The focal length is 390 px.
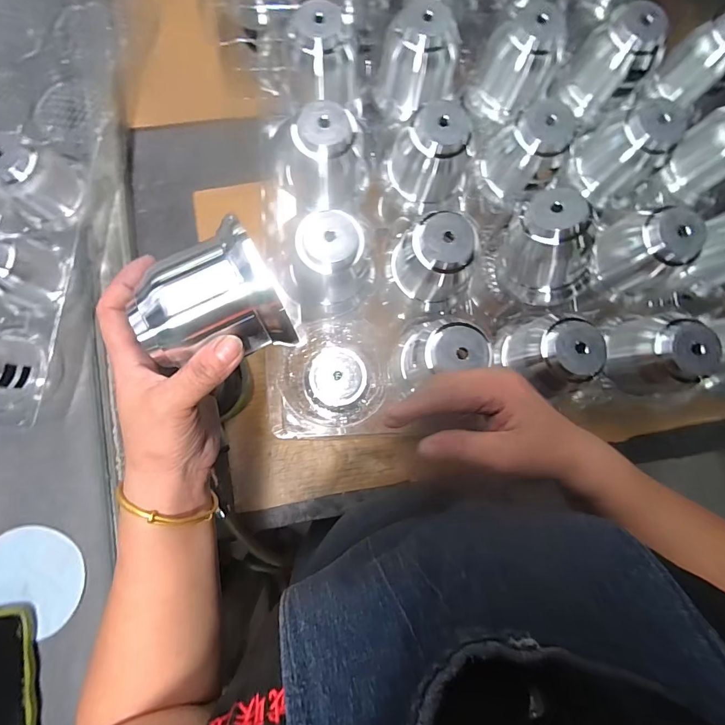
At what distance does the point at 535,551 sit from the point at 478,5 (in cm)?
60.4

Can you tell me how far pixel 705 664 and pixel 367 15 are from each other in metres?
0.638

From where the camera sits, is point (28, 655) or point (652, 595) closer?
point (652, 595)

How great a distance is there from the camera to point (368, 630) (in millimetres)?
182

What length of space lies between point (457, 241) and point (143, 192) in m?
0.416

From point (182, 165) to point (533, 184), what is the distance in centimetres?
43.9

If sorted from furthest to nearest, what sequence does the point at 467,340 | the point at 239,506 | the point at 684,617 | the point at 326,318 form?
the point at 239,506
the point at 326,318
the point at 467,340
the point at 684,617

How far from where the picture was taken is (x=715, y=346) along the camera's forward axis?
0.348 metres

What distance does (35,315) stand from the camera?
1.464 feet

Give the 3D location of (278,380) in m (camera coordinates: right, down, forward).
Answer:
(-0.087, 0.018, 0.399)

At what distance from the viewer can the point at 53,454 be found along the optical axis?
0.459m

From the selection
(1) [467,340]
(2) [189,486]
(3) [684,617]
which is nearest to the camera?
(3) [684,617]

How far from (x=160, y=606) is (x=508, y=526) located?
0.223m

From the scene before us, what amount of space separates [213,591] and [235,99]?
1.926ft

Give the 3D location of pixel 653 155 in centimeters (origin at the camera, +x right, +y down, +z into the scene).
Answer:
(28.8, -20.6, 39.2)

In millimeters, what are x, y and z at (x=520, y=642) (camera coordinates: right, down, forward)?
(54, 96, 135)

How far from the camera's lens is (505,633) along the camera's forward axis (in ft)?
0.445

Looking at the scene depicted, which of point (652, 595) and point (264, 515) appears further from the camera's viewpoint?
point (264, 515)

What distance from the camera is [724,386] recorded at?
43.5 cm

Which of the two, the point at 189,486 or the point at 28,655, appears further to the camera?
the point at 28,655

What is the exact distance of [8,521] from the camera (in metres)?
0.440

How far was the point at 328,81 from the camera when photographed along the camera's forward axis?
1.332ft

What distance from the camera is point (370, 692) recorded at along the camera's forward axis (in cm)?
16.2
